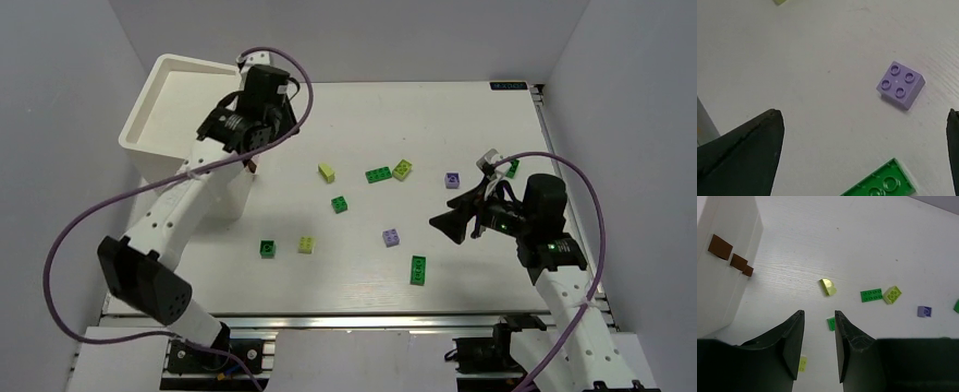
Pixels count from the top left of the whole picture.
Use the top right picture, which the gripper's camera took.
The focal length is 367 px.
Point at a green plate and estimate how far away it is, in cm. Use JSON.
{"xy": [877, 194], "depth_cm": 31.5}
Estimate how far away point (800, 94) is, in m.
0.383
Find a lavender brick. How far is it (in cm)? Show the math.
Location: (900, 83)
Edges: (884, 75), (917, 95)
Size in pixels = √((917 − 884)² + (95 − 75)²) = 39 px
True size ≈ 3.6 cm
Distance = focal length × true size / size in pixels = 367 × 3.6 / 39 = 33.9 cm
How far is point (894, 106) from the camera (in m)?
0.347
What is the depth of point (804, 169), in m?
0.351
